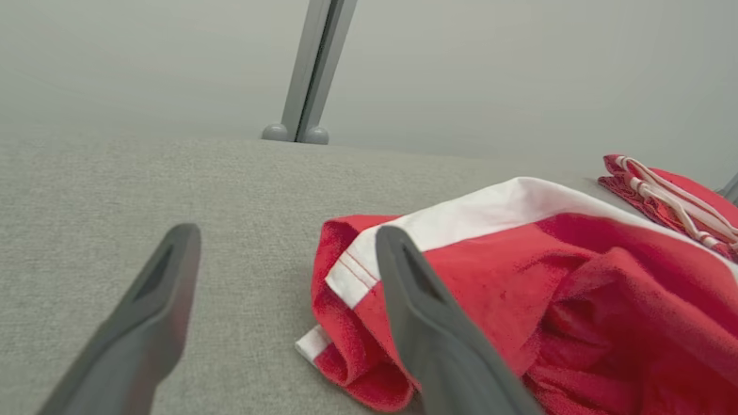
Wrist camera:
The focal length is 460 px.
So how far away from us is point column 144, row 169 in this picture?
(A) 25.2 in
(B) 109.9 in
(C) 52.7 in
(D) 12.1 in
D
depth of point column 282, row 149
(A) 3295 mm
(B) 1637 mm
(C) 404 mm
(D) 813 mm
C
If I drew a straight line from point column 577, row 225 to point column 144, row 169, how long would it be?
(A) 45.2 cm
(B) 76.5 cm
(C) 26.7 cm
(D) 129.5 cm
C
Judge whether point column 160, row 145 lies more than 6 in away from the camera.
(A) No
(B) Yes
B
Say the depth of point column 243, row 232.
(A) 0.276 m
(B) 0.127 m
A
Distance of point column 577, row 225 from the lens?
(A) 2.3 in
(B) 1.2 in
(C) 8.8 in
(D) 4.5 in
C
